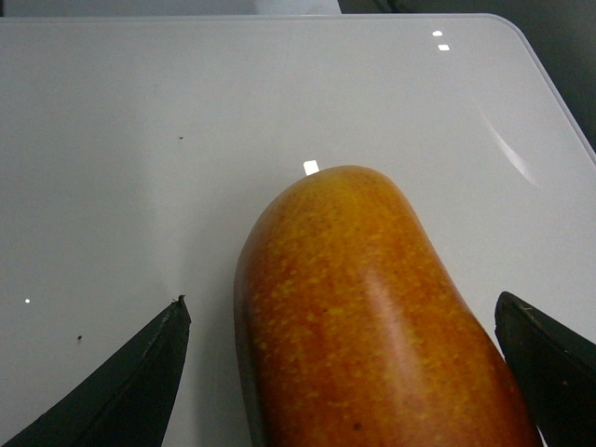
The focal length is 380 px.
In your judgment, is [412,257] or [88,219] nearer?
[412,257]

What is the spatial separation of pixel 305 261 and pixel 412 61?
160 mm

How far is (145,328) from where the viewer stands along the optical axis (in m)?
0.084

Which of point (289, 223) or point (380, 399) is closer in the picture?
point (380, 399)

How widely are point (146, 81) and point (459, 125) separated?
0.145 meters

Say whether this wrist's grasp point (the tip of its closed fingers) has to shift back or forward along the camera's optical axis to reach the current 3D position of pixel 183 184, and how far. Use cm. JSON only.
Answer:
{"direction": "forward", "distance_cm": 4.5}

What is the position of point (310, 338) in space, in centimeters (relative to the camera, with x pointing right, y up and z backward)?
(0.1, -2.0, -6.9)

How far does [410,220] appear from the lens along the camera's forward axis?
0.283 feet

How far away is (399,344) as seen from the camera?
68 millimetres

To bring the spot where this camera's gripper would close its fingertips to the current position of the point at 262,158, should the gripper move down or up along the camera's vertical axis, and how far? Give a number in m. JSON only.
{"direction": "up", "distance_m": 0.053}

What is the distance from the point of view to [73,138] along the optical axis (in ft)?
0.481

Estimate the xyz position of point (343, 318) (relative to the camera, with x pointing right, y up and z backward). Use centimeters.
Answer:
(0.7, -1.6, -6.9)

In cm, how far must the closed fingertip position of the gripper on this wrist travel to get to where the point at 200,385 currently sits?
4.6

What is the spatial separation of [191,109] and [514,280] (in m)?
0.151

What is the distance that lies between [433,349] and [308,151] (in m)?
0.108

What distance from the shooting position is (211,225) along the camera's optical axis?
138 millimetres

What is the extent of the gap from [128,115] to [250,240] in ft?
0.318

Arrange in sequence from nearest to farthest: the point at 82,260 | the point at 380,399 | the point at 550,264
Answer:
1. the point at 380,399
2. the point at 82,260
3. the point at 550,264

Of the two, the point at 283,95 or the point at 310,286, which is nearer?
the point at 310,286

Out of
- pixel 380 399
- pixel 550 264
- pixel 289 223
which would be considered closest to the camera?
pixel 380 399

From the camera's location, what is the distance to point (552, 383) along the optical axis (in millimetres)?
77

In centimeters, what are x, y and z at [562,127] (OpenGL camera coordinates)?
(13.0, 5.4, -19.1)

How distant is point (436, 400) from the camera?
6.4cm

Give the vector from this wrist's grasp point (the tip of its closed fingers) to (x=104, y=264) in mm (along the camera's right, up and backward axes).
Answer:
(-78, 11, -28)

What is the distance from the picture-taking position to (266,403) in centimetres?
7.2

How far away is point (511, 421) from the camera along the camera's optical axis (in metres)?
0.071

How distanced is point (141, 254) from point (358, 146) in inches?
3.88
